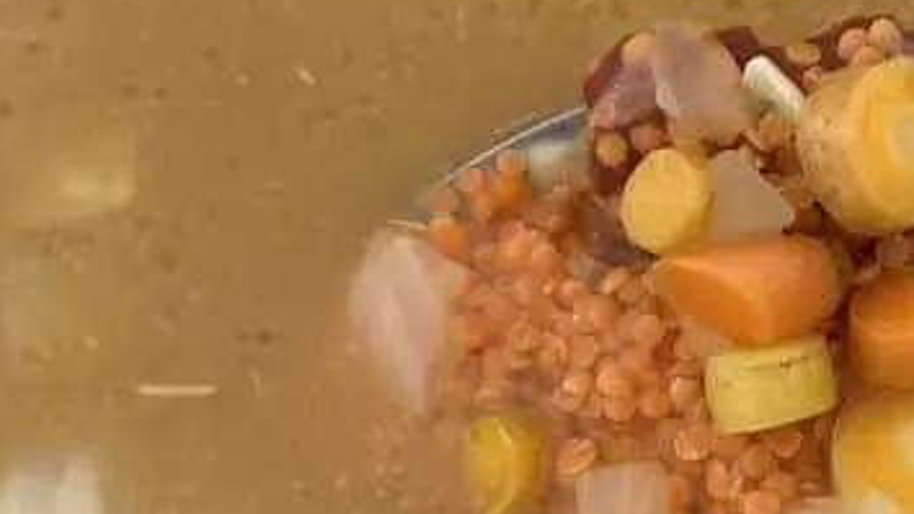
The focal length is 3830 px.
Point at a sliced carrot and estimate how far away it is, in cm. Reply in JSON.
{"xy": [755, 287], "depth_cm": 40.4}
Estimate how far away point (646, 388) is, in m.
0.42
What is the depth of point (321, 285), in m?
0.45
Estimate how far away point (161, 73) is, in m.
0.46
